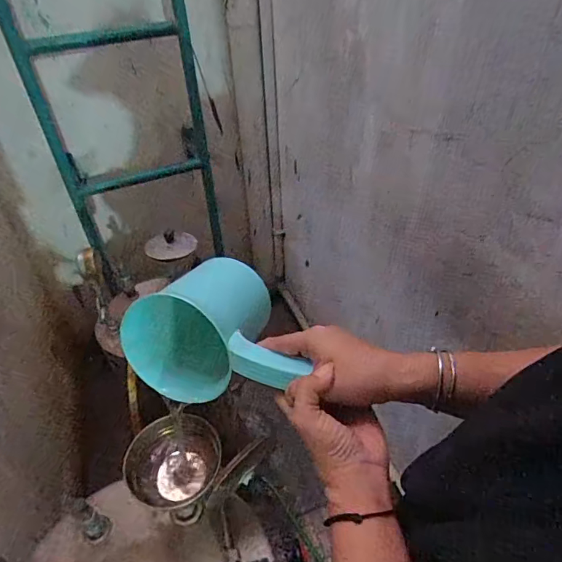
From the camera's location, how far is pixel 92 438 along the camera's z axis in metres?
1.174

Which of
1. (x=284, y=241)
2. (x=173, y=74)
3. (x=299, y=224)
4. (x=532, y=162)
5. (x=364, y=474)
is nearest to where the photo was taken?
(x=364, y=474)

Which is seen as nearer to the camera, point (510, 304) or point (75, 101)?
point (510, 304)

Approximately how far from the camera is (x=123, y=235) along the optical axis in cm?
150.7

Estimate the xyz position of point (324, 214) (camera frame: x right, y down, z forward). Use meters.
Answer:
(0.124, -0.189, 1.245)

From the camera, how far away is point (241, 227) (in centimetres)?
163.4

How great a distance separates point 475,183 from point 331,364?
397 millimetres

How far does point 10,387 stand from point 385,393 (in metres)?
0.933

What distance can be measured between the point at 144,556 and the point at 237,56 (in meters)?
1.196

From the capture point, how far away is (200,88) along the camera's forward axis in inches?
49.26

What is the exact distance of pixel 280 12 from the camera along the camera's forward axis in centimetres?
114.8

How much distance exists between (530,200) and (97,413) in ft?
3.924

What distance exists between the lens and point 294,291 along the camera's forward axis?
1.659 metres

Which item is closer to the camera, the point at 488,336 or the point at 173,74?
the point at 488,336

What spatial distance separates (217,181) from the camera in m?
1.523

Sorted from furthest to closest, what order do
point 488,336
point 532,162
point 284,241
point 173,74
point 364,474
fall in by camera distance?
point 284,241 → point 173,74 → point 488,336 → point 532,162 → point 364,474

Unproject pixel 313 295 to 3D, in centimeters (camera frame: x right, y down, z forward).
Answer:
(10.9, 4.8, 144.0)

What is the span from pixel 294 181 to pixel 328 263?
1.250 ft

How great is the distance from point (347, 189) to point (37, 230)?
0.952 meters

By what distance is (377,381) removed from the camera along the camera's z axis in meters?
0.353

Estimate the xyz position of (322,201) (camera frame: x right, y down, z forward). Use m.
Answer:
(0.120, -0.230, 1.257)

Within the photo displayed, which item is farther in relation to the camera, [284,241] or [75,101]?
[284,241]

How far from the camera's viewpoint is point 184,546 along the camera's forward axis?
57.0 centimetres
